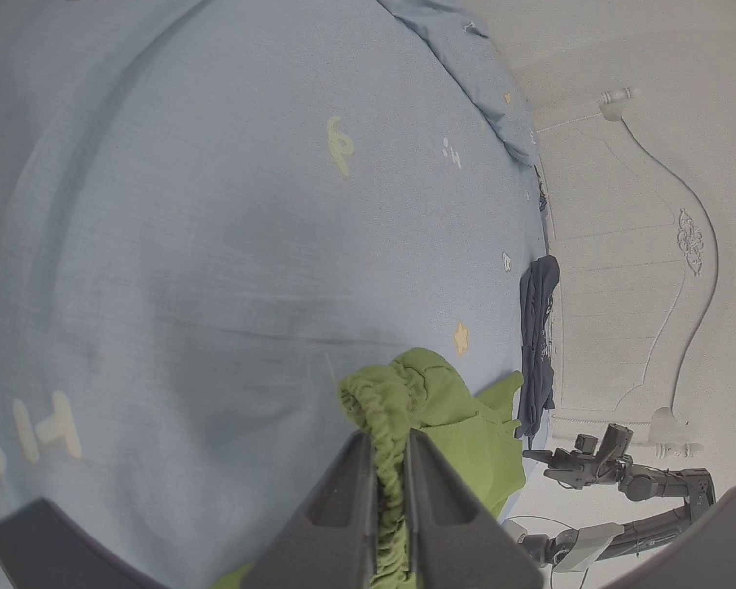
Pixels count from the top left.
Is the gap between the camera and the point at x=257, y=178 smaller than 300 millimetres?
yep
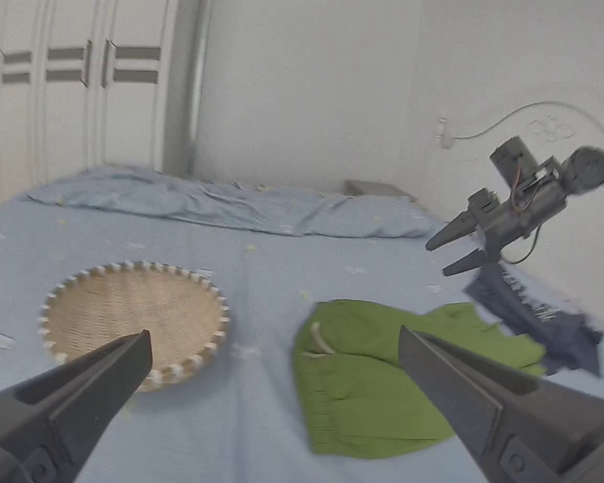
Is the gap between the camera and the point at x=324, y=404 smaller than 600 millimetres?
yep
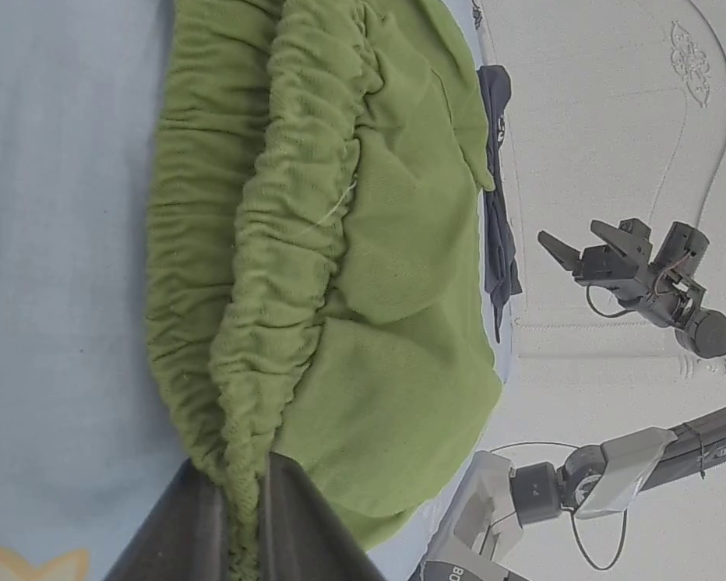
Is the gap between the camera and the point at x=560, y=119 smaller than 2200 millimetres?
yep
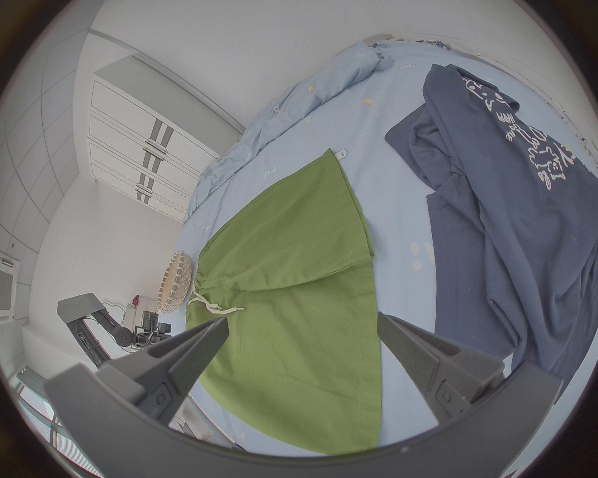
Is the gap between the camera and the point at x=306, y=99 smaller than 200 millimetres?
nope
